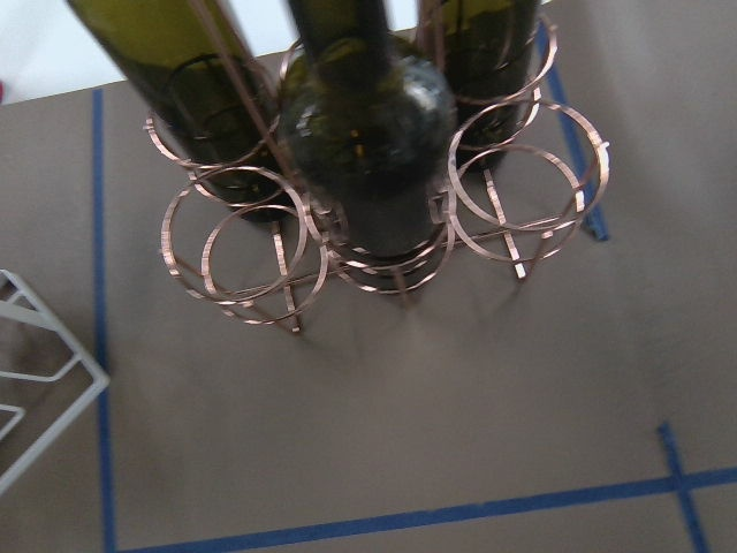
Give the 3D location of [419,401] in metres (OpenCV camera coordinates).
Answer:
(0.036, 0.087, 0.383)

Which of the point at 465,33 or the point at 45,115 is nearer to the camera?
the point at 465,33

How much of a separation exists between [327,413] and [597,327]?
0.201m

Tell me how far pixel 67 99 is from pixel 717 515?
0.613 m

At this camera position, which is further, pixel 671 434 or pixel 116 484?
pixel 116 484

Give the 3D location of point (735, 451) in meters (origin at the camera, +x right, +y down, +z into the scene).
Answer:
(0.238, 0.111, 0.346)

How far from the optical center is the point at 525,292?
38.9 centimetres

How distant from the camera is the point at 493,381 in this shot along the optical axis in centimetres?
37.9

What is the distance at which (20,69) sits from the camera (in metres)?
0.643

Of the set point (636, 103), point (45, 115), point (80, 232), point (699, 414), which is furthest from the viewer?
point (45, 115)

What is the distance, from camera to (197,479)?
1.305ft

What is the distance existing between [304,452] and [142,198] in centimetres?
25.2

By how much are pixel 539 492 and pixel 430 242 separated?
0.184 metres

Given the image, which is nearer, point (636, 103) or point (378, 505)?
point (378, 505)

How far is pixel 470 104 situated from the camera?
1.179ft

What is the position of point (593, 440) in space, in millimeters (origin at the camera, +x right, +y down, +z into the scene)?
(151, 109, 361)

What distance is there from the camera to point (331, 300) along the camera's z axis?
41.0cm

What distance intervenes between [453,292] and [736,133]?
0.236 m

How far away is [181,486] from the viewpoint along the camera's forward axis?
399 mm

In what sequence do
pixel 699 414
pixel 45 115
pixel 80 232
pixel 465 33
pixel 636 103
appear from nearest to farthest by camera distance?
1. pixel 465 33
2. pixel 699 414
3. pixel 636 103
4. pixel 80 232
5. pixel 45 115

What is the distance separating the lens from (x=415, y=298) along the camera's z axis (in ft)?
1.312

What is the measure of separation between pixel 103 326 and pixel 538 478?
0.353m

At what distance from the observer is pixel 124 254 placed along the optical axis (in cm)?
44.8
